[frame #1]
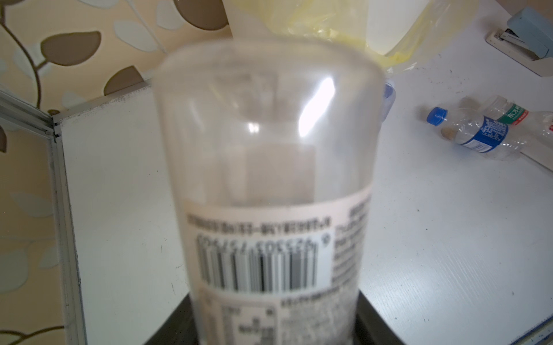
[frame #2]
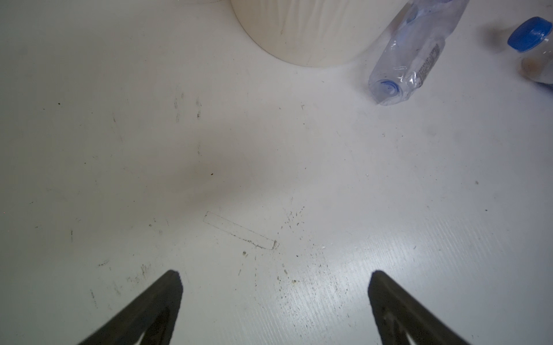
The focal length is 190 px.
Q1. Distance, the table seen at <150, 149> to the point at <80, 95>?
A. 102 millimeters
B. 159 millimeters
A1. A. 102 millimeters

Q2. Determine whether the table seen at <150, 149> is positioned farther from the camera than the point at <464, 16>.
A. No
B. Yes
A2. A. No

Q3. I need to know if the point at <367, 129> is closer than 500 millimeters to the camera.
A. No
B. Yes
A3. B. Yes

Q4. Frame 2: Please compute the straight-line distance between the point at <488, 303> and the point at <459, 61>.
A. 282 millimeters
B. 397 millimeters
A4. A. 282 millimeters

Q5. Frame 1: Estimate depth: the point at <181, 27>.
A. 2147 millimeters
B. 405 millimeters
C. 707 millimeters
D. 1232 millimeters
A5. B. 405 millimeters

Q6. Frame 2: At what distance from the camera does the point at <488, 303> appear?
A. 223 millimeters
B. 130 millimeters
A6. A. 223 millimeters

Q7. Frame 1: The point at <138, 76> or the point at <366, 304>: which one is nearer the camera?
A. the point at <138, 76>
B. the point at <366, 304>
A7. B. the point at <366, 304>

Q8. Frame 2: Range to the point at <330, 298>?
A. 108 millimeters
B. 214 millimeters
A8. B. 214 millimeters

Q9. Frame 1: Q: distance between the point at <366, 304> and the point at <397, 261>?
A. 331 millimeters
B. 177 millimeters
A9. A. 331 millimeters

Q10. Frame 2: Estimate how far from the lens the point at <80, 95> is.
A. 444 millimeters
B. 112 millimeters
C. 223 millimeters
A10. C. 223 millimeters

